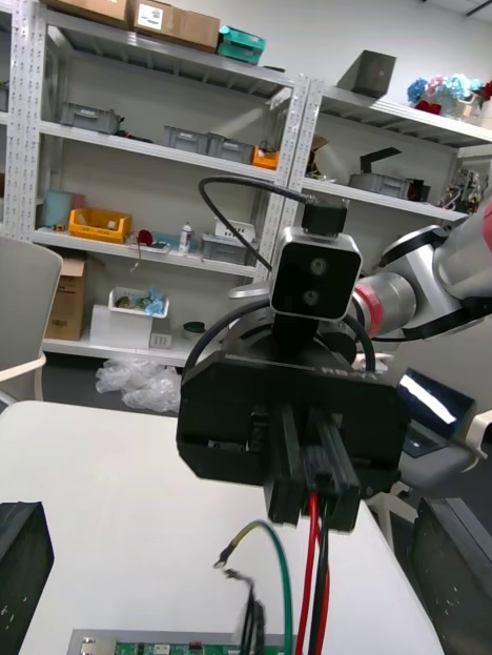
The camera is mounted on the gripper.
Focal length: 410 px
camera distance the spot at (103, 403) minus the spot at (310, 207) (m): 2.1
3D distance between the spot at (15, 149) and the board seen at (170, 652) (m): 2.4
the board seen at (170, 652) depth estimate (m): 0.3
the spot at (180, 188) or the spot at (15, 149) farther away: spot at (180, 188)
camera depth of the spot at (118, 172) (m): 2.7
